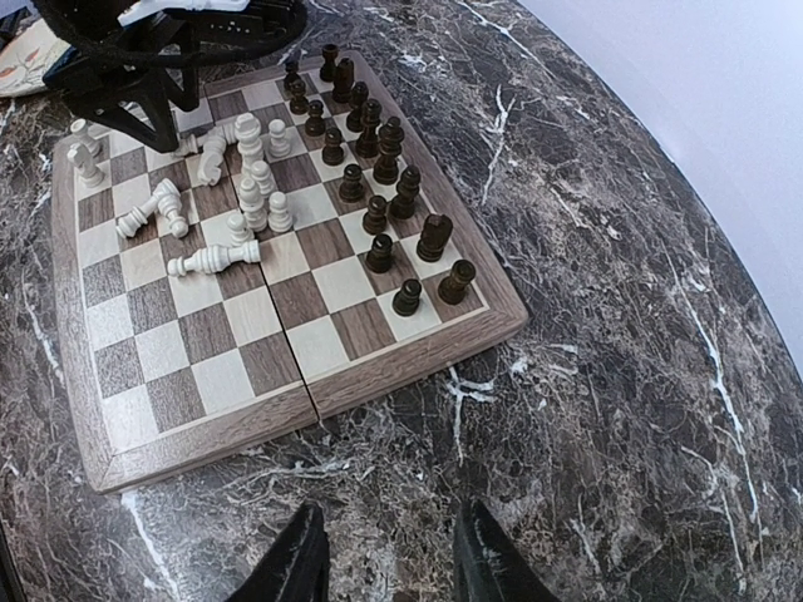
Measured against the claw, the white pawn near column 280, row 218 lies left.
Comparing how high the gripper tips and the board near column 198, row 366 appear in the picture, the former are lower.
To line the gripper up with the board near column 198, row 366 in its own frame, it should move 10.8 cm to the left and 4.3 cm down.
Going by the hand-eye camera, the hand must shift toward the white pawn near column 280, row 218 up.
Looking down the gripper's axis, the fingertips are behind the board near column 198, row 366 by 12.5 cm.
